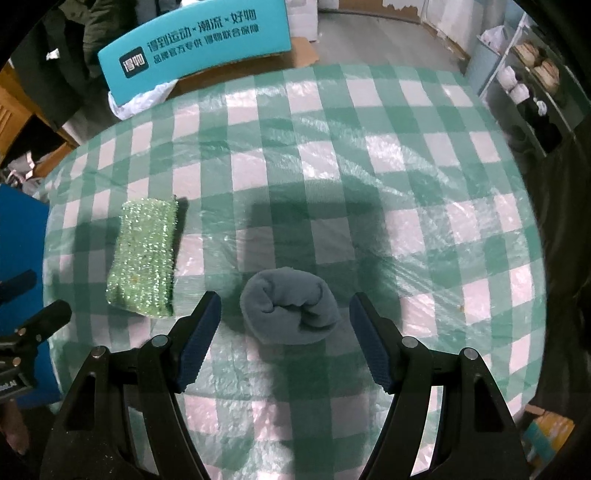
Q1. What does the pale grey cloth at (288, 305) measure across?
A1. approx. 5.3 cm

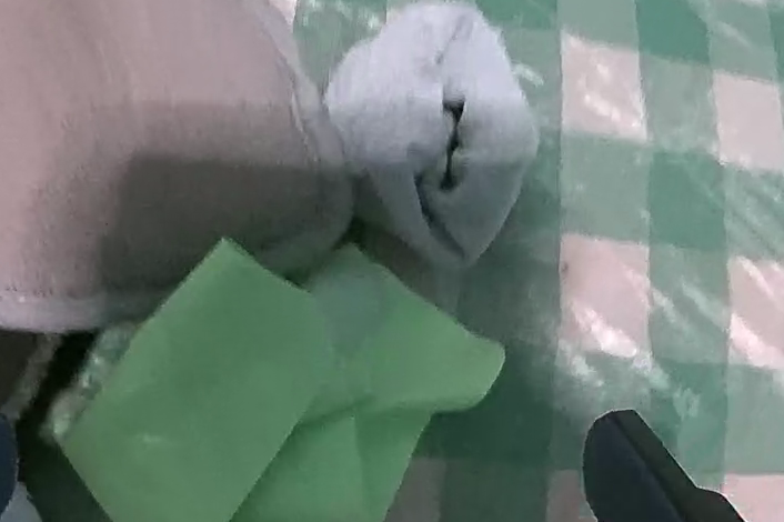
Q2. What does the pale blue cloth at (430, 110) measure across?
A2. approx. 4.6 cm

